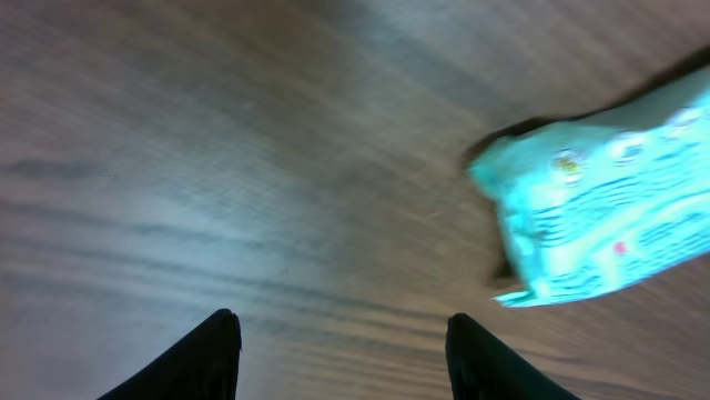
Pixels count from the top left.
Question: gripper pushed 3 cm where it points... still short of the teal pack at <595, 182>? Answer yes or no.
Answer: yes

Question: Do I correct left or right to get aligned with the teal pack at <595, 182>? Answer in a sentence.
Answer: From the hand's current position, the teal pack at <595, 182> is to the right.

